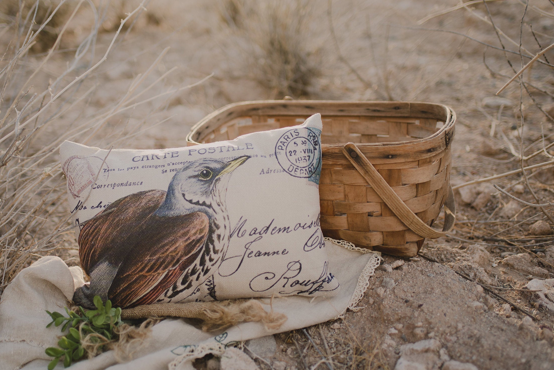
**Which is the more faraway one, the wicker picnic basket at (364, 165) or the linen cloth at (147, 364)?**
the wicker picnic basket

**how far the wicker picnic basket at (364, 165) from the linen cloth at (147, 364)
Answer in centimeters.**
44.7 centimeters

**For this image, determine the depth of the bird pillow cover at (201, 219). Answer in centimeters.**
81.9 centimeters

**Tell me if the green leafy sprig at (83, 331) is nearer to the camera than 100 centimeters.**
yes

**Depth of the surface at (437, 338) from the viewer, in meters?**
0.786 meters

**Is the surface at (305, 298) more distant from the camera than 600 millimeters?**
yes

